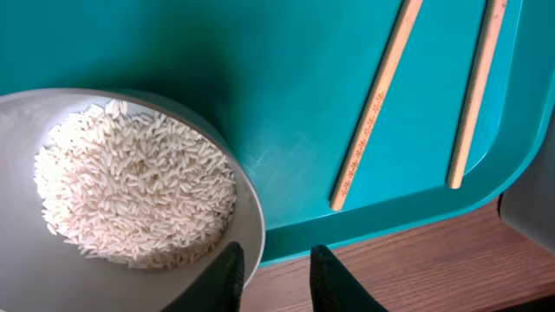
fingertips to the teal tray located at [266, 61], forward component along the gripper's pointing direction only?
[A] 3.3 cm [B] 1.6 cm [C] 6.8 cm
C

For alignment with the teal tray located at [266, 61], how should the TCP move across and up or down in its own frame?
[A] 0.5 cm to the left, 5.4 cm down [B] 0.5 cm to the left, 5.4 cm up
B

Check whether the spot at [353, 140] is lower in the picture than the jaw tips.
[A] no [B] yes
A

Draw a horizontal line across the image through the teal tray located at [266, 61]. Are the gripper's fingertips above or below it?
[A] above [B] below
B

